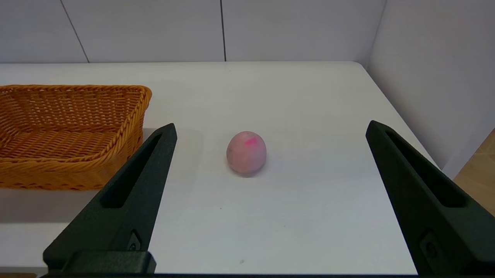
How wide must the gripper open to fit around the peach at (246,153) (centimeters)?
~5.7 centimeters.
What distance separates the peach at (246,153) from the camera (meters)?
~0.326 meters.
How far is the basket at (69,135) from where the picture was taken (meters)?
~0.428 meters.
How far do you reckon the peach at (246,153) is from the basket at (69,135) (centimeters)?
~32.4 centimeters.
